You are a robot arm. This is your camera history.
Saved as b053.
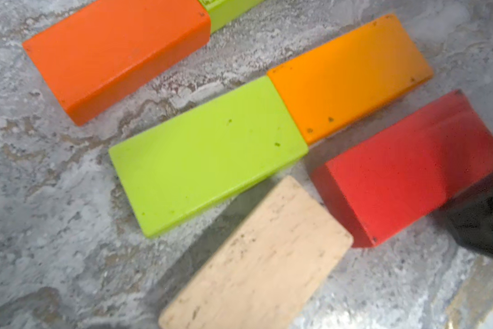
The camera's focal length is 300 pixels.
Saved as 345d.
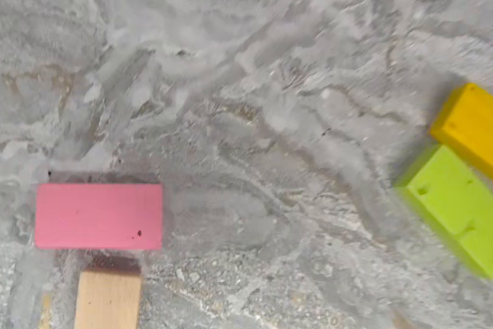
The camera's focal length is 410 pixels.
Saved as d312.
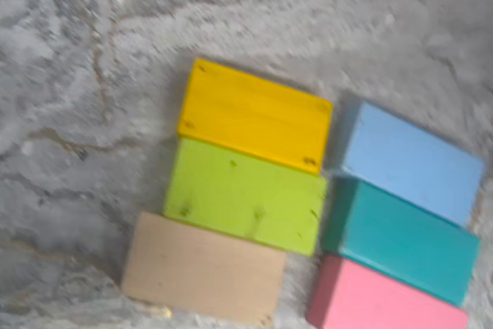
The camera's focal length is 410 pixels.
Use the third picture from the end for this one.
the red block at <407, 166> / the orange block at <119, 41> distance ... 3.8 inches
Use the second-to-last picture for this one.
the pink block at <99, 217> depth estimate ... 7.8 inches
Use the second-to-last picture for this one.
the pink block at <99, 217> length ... 2.4 inches
